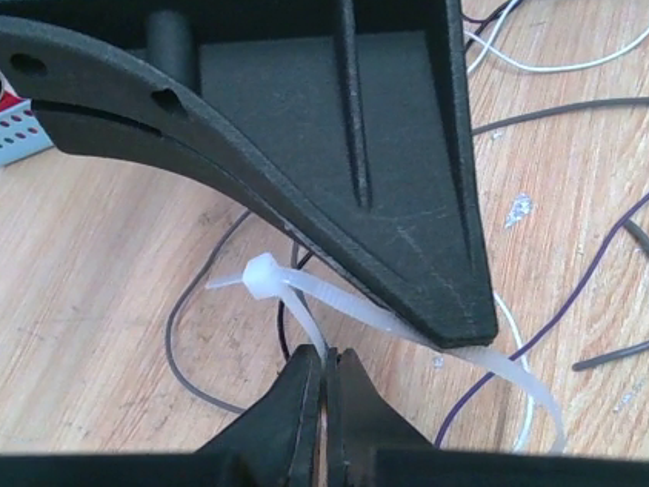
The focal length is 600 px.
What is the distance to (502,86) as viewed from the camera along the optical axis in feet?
1.008

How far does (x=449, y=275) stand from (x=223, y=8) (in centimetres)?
7.5

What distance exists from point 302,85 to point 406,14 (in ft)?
0.094

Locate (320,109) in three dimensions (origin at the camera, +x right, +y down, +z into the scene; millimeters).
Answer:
(-1, -29, 136)

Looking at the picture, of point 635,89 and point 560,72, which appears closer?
point 635,89

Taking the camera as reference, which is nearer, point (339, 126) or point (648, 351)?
point (339, 126)

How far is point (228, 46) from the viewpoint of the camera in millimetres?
140

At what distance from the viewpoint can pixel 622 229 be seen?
0.235 m

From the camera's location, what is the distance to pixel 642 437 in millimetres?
190

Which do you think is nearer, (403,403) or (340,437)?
(340,437)

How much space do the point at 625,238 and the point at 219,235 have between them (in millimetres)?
211

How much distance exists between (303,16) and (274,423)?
0.091m

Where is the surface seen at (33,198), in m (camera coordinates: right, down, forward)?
(-0.231, -0.035, 0.479)

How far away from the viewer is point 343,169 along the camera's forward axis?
0.430ft

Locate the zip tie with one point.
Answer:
(263,280)

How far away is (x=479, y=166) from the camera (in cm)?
28.6

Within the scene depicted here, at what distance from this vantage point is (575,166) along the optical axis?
261mm

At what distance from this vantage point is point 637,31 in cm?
28.7
